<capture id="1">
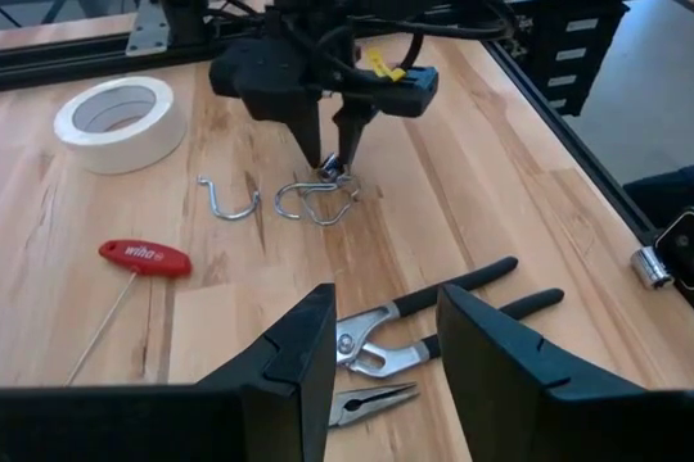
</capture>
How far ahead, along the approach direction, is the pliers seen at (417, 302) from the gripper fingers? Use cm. approx. 16.1 centimetres
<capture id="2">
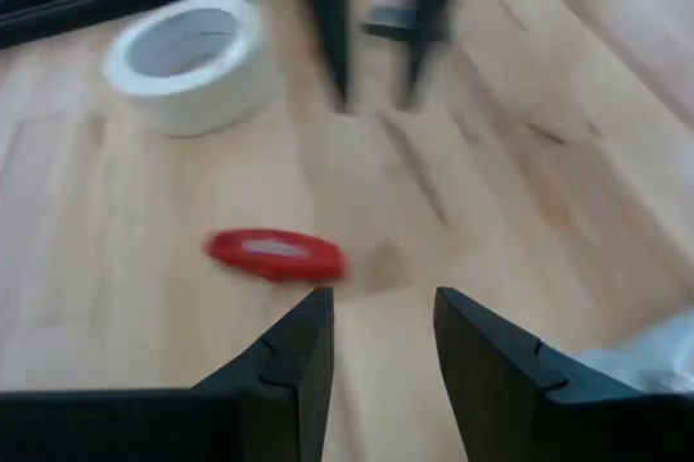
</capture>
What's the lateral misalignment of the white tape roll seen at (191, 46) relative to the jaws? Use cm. left 13.7 centimetres
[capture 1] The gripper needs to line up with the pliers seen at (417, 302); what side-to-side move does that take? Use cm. right 3.0 centimetres
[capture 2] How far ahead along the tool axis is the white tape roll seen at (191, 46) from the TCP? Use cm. approx. 24.7 centimetres
